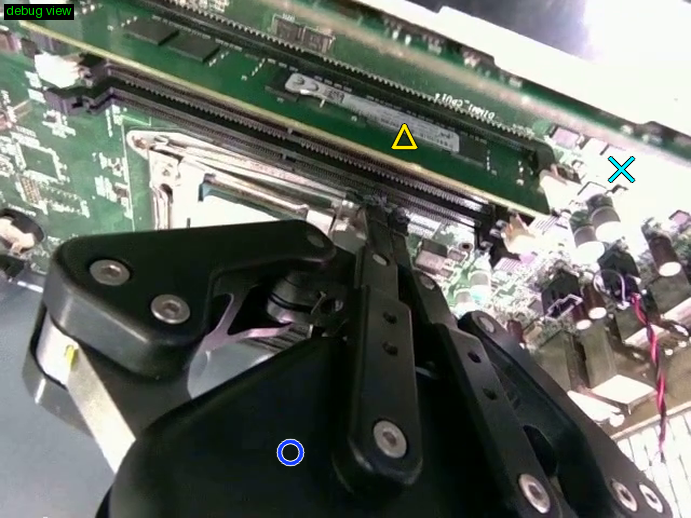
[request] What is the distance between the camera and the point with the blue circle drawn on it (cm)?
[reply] 6.1 centimetres
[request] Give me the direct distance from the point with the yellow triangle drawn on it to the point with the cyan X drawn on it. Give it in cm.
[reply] 7.0 centimetres
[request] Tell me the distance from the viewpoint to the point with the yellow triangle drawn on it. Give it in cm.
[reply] 10.9 centimetres
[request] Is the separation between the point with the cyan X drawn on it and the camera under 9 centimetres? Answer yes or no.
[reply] No
